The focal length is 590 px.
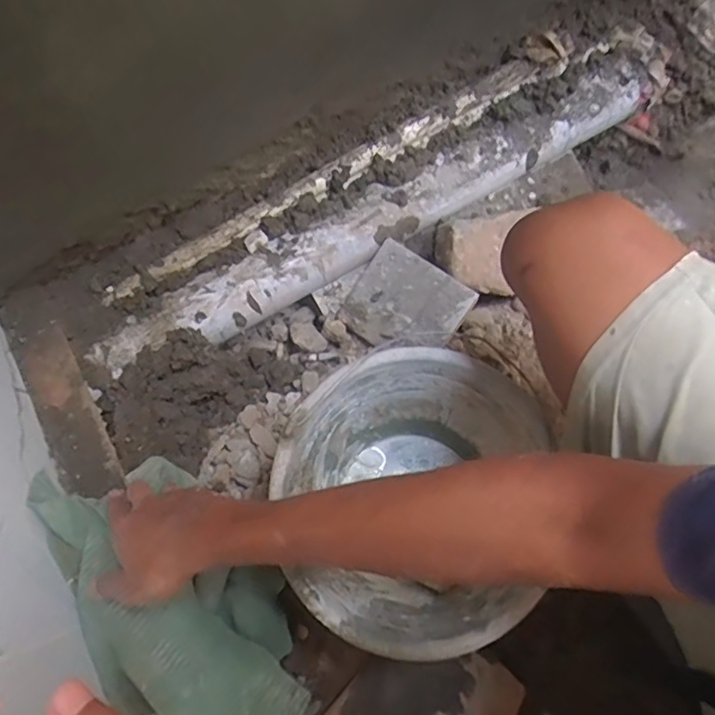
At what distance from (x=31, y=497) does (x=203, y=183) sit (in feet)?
1.228

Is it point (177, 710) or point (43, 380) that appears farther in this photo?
point (43, 380)

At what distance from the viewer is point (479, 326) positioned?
0.699 m

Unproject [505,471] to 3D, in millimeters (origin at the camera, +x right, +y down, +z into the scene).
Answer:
(89, 69, 356)

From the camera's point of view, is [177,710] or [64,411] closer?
[177,710]

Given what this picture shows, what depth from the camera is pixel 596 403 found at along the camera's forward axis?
0.411 m

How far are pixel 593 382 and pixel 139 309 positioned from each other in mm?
510

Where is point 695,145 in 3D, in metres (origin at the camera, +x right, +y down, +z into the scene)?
(0.457, -0.287, 0.796)

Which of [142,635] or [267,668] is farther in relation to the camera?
[267,668]

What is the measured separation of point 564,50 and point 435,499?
0.643 m

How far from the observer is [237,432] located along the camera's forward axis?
2.237 feet

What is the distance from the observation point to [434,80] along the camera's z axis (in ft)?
2.374

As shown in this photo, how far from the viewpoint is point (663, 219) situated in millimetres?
754

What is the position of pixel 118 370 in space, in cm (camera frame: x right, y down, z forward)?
(-27.5, 1.5, 67.9)

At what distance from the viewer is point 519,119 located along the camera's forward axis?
0.737m

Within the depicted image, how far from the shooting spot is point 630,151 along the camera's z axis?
2.791 ft

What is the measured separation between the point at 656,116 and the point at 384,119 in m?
0.420

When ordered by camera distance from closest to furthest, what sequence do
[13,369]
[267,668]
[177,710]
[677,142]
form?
[177,710] → [267,668] → [13,369] → [677,142]

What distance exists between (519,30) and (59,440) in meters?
0.718

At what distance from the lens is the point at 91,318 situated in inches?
26.86

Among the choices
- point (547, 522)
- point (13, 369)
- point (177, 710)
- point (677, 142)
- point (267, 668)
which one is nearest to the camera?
point (547, 522)

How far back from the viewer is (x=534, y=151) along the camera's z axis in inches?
29.22

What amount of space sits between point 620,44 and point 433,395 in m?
0.552
